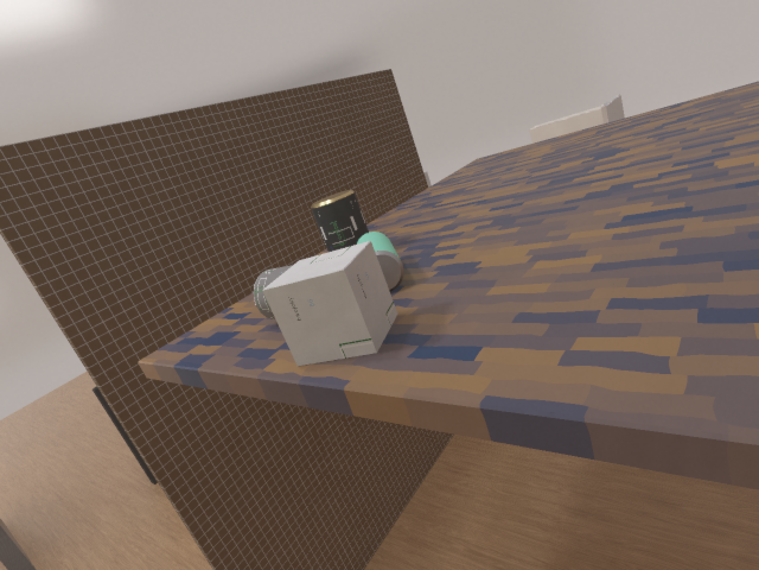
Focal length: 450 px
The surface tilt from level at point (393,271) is 90 deg.
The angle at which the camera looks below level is 17 deg.
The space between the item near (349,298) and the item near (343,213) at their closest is 22.6 centimetres.
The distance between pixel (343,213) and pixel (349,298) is 32.6 centimetres.
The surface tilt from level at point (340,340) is 90 deg.
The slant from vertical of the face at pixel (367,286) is 0 deg.
